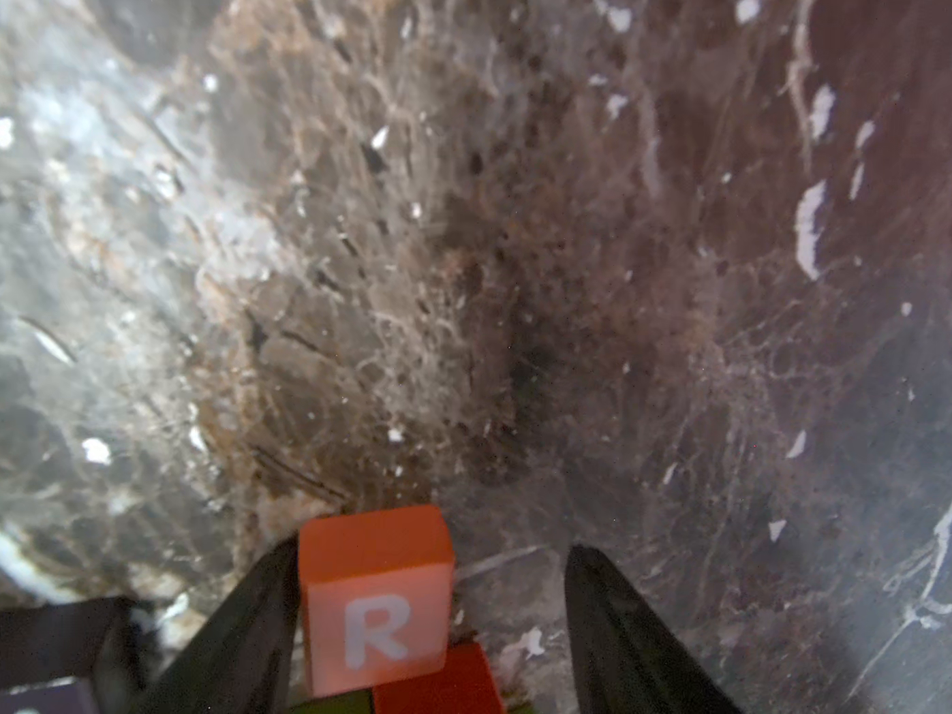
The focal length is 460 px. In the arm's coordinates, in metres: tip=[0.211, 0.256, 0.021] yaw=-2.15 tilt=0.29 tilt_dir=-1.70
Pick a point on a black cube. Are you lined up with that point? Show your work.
Black cube: at (10, 661)
Going straight down, the gripper lands at: (427, 577)
Offset right in the picture ≈ -0.074 m
Offset up in the picture ≈ 0.000 m
Picture right, in the arm's axes = (cos(yaw), sin(yaw)) = (cos(-2.15), sin(-2.15)) = (-0.547, -0.837)
Picture up, in the arm's axes = (-sin(yaw), cos(yaw)) = (0.837, -0.547)
Move = offset right × picture right + offset up × picture up = -0.074 × (-0.547, -0.837) + 0.000 × (0.837, -0.547) = (0.040, 0.062) m
New position = tip + move = (0.211, 0.256) + (0.040, 0.062) = (0.251, 0.318) m
Distance to move = √(0.040² + 0.062²) = 0.074 m
Lined up (within 0.02 m)? 0.074 ≥ 0.02, so no
